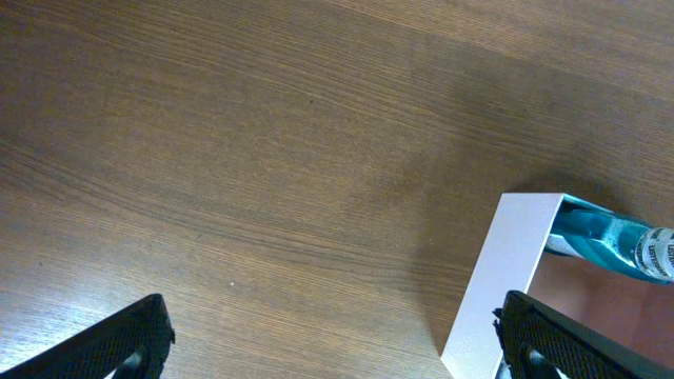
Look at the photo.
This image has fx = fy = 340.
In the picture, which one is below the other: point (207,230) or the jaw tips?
The jaw tips
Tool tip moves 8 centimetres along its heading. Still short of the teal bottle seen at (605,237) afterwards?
Yes
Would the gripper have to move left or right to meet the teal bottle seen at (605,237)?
Right
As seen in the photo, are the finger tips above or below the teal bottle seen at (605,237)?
Below
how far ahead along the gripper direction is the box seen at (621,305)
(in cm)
~21 centimetres
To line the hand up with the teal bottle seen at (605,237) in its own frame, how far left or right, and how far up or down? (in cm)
18 centimetres to the right and 6 centimetres down
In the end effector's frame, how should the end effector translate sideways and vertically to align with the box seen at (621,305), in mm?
309 millimetres to the right and 203 millimetres down
